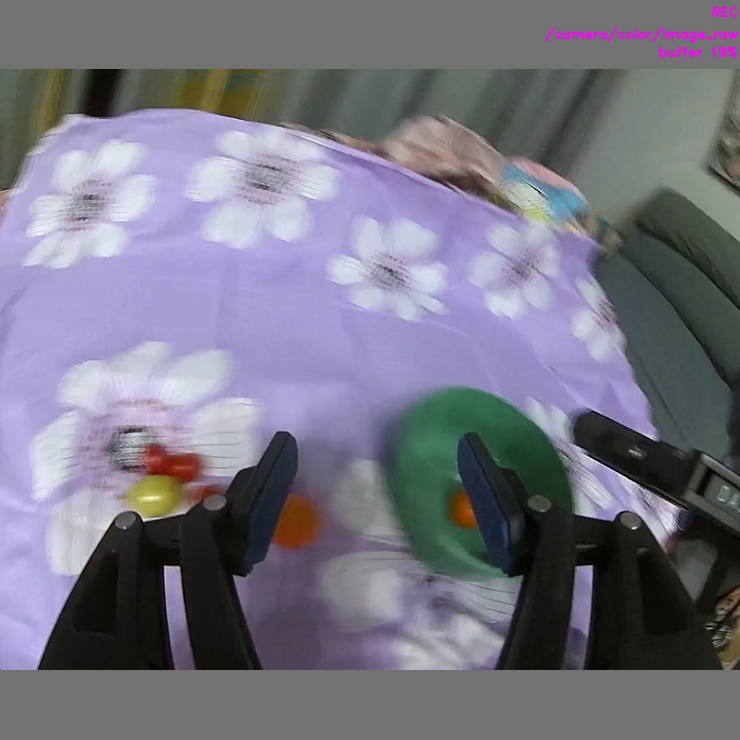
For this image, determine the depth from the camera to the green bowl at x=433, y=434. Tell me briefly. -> Its depth is about 347 millimeters.
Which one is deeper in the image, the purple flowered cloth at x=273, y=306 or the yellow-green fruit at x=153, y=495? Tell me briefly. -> The purple flowered cloth sits farther back.
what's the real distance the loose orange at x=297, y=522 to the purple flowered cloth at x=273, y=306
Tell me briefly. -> Around 296 millimeters.
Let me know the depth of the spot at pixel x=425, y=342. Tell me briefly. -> 504 millimeters from the camera.
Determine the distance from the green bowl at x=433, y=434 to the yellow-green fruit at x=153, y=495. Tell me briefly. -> The distance is about 279 millimeters.
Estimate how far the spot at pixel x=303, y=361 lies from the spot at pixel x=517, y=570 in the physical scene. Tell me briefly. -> Looks like 322 millimeters.
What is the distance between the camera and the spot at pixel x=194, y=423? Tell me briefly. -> 264 millimeters, roughly.
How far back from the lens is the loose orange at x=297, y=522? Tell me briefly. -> I'd say 221 millimeters.
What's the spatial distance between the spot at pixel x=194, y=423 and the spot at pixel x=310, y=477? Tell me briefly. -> Around 117 millimeters, point to point.
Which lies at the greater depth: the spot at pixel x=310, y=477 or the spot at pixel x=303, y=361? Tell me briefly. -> My answer is the spot at pixel x=303, y=361.
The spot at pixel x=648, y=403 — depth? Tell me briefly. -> Somewhere near 507 millimeters.
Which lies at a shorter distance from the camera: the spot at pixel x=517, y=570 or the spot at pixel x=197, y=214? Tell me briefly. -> The spot at pixel x=517, y=570 is the nearer one.
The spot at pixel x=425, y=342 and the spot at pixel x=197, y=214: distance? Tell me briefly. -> Around 421 millimeters.
